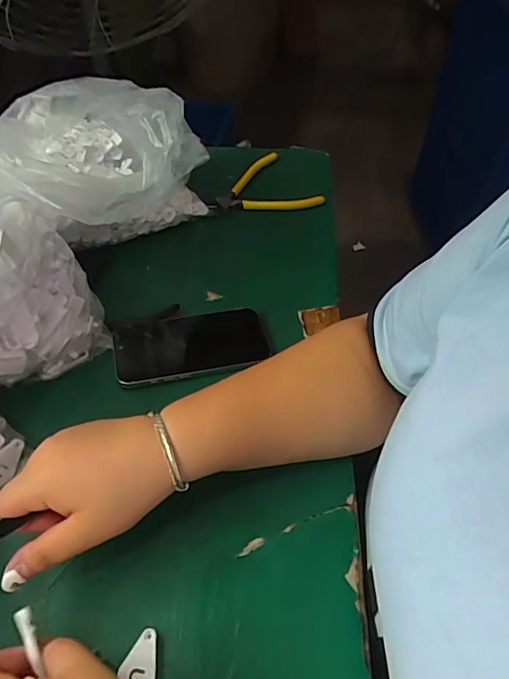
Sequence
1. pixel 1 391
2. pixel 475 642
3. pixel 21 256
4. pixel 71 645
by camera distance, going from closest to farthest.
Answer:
pixel 475 642 → pixel 71 645 → pixel 21 256 → pixel 1 391

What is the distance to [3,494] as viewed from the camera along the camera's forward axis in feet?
1.046

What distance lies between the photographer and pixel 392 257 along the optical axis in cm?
184.0

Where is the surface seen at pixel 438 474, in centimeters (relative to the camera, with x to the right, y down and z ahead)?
(8.6, 6.4, 23.0)

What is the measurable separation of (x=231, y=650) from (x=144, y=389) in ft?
0.730

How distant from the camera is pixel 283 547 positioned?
1.226 ft

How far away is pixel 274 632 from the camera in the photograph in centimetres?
33.8

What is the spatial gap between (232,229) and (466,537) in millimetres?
486

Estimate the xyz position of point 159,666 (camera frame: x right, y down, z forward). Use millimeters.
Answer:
(-63, 215, 322)

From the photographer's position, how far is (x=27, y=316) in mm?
392

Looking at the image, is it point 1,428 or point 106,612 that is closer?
point 106,612

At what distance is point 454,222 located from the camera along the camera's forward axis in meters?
1.799

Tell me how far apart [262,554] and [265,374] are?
13.5 centimetres

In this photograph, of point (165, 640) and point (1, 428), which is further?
point (1, 428)

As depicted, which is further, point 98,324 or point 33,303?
point 98,324

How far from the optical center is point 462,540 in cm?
21.2

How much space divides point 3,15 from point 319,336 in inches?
26.77

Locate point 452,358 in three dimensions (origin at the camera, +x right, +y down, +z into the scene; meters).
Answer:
(0.105, 0.010, 0.260)

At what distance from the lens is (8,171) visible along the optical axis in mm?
403

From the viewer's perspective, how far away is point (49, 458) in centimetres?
31.9

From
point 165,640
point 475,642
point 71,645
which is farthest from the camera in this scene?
point 165,640

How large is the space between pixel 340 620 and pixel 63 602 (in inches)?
7.65
